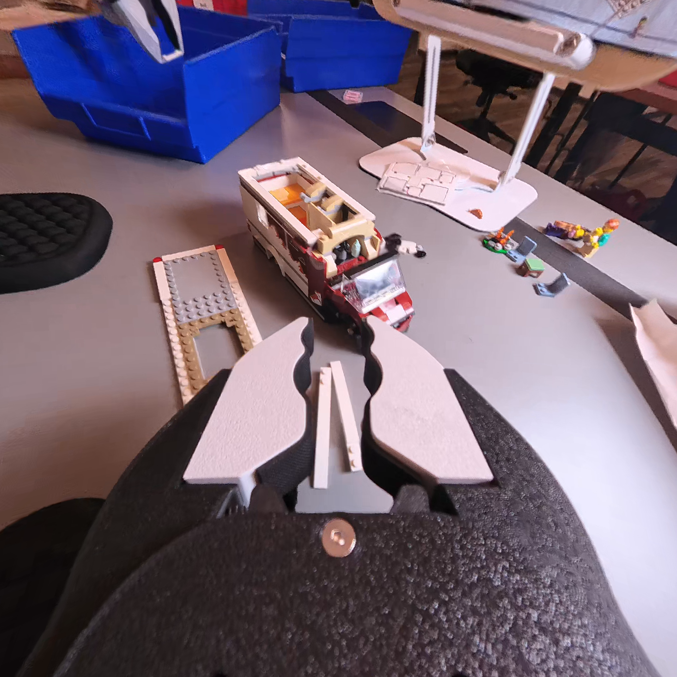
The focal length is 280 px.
The camera depth at point (483, 143) is 506 millimeters.
The camera depth at point (496, 333) is 254 millimeters.
The camera depth at point (391, 196) is 376 millimeters.
The camera depth at point (149, 152) is 388 millimeters.
The camera depth at point (517, 248) is 323 millimeters.
The camera depth at point (476, 440) is 71 millimeters.
In camera coordinates, point (623, 414) has a depth of 218 millimeters.
The vector from point (496, 333) to point (623, 414) has a length of 106 millimeters.
